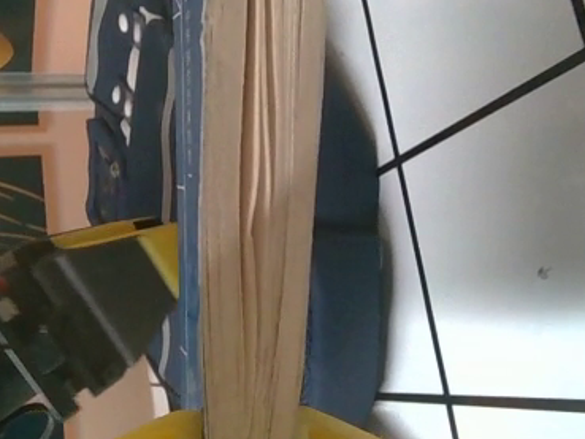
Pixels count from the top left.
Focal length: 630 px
please estimate depth for pixel (302,221)
Roughly is fine.
3 inches
how far is it pixel (462,324) to pixel (170,423)
Options: 15 inches | 7 inches
7 inches
When you look at this photo, can you tell me which of the two, pixel (387,336) or pixel (170,423), is positioned farther away from the camera that took it?
Options: pixel (170,423) | pixel (387,336)
pixel (387,336)
In this photo, does pixel (462,324) lie less than 23 inches from the point the shot was taken from?
Options: Yes | No
Yes
Pixel (552,433) is how far from the camera?
Options: 8 inches | 5 inches
8 inches
Give me the range from the camera to pixel (254,16).
Options: 4 inches | 3 inches | 11 inches | 7 inches
3 inches
